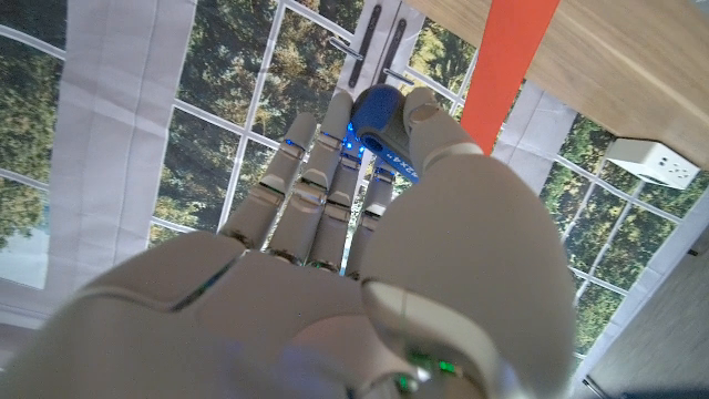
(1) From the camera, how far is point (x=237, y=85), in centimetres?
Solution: roughly 40.5 cm
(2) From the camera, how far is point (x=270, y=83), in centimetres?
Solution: roughly 40.8 cm
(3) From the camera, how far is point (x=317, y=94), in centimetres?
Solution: roughly 41.9 cm
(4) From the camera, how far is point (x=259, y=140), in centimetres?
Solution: roughly 42.8 cm
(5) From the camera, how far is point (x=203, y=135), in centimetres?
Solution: roughly 41.5 cm
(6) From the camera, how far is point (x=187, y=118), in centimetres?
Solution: roughly 40.7 cm
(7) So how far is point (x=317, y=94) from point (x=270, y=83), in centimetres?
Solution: roughly 7.7 cm
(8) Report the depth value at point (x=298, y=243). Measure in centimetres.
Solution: roughly 10.8 cm
